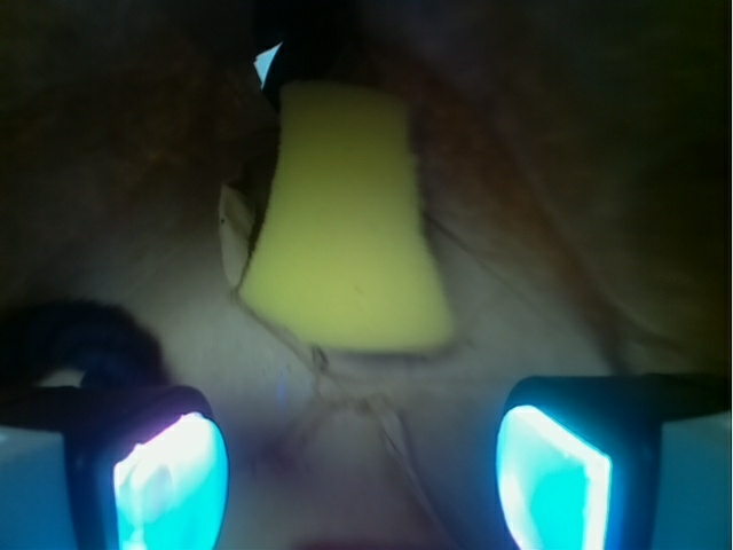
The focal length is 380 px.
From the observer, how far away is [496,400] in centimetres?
9.7

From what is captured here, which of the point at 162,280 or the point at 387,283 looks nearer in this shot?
the point at 387,283

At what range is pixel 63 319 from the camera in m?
0.101

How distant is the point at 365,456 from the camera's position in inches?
3.78

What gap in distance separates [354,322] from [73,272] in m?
0.087

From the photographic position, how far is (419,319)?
77 millimetres

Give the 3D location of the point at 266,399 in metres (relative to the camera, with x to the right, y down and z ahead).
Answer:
(-0.022, 0.032, 0.101)

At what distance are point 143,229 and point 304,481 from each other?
84 mm

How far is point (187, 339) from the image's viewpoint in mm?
106

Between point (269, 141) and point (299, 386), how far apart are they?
0.236 feet

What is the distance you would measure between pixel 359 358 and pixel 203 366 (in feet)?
0.142

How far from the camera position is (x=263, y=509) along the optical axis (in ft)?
0.309

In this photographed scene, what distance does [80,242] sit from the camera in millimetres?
105

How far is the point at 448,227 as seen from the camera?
0.326ft

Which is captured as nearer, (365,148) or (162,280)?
(365,148)

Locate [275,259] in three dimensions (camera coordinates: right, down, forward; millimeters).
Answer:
(-15, -4, 80)

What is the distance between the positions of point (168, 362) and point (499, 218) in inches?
3.81

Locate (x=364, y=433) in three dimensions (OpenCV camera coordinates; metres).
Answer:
(0.004, 0.040, 0.098)

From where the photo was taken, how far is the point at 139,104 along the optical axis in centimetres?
9.4

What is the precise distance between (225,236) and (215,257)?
0.074 feet
